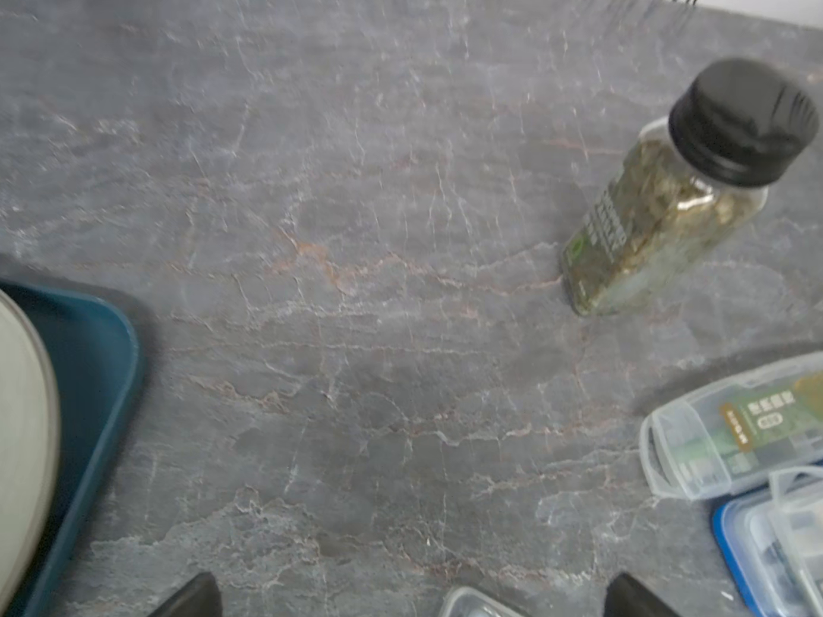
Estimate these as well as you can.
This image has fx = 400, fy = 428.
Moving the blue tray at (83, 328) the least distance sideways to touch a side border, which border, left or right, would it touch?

left

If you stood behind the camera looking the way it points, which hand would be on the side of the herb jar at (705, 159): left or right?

right

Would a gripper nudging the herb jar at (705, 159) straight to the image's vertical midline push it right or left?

left

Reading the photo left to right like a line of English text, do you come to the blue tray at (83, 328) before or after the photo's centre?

before

